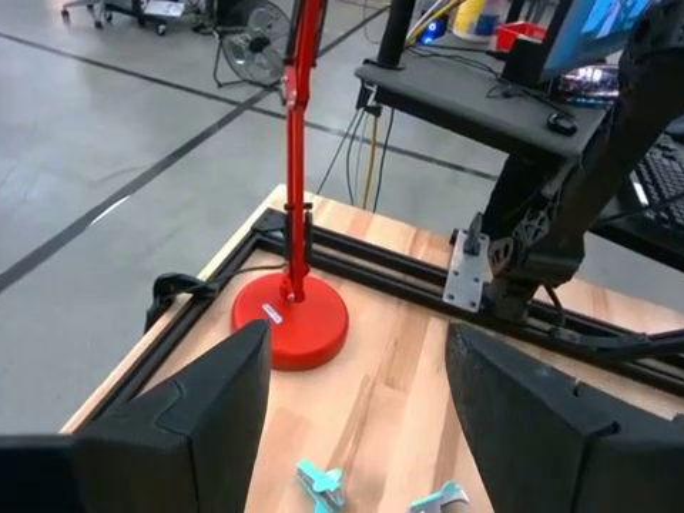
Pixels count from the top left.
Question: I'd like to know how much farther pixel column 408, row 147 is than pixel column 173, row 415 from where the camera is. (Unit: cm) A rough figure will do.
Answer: 321

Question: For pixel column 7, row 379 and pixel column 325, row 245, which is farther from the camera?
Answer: pixel column 7, row 379

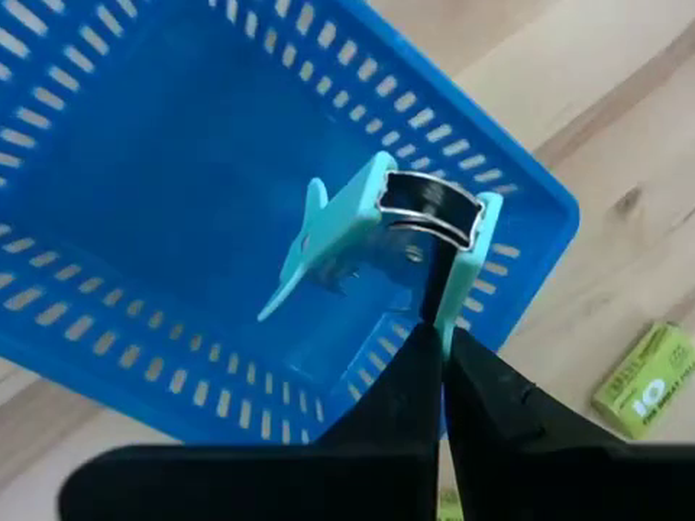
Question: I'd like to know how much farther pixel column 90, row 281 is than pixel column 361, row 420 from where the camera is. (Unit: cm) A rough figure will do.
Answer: 11

